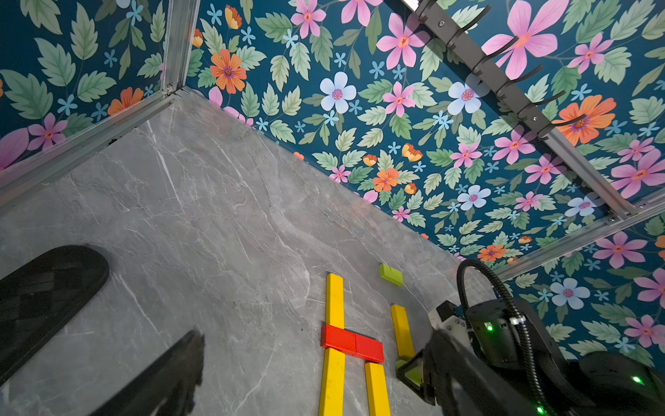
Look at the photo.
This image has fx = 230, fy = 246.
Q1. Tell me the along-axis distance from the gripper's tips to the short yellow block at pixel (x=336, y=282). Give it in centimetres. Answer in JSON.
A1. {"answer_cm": 26.6}

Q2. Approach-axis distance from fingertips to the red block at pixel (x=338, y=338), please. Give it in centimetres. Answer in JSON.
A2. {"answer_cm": 18.1}

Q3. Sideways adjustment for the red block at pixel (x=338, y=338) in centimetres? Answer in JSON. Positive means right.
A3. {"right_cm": 2.6}

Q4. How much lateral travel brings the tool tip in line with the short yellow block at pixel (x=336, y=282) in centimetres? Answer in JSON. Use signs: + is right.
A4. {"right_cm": 2.6}

